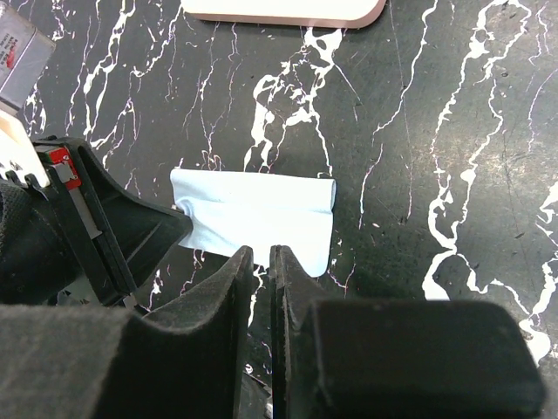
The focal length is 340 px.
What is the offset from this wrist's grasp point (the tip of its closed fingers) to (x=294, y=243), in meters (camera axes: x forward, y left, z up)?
(0.086, -0.018, -0.005)

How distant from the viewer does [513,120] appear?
17.7 cm

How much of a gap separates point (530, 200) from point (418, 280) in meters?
0.070

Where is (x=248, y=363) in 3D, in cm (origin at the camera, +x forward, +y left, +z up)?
(25.3, 2.3, -11.2)

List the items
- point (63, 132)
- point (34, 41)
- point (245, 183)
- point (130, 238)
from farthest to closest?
1. point (63, 132)
2. point (245, 183)
3. point (130, 238)
4. point (34, 41)

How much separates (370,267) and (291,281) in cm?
12.5

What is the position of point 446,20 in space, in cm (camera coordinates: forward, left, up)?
(19.3, -9.5, 10.9)

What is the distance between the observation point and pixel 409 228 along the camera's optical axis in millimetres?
201

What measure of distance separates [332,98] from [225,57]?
0.100 meters

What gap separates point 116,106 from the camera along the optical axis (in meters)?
0.329

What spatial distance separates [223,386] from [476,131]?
18.2 centimetres

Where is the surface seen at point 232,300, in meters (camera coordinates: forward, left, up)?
(0.093, 0.013, -0.024)

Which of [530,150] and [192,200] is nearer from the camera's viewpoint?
[530,150]

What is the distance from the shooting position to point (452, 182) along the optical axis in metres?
0.191

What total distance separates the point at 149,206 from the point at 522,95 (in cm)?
22.8

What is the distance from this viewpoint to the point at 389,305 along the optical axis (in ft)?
0.113

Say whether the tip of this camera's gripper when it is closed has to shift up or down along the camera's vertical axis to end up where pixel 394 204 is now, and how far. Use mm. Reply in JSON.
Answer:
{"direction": "up", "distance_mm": 22}

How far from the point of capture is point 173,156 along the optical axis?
0.292 metres

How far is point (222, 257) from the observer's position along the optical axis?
26.7 cm

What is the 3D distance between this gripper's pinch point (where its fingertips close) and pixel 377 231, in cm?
9.1

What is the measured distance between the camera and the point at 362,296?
0.214m

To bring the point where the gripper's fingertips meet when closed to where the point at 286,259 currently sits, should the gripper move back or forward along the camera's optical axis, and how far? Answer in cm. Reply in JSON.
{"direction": "back", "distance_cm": 2.8}

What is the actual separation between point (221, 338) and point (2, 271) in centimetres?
13.3

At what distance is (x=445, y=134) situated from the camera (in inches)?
7.58

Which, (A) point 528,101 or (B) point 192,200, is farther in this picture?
(B) point 192,200

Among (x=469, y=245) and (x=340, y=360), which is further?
(x=469, y=245)

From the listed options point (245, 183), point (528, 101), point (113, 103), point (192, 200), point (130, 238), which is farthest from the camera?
point (113, 103)
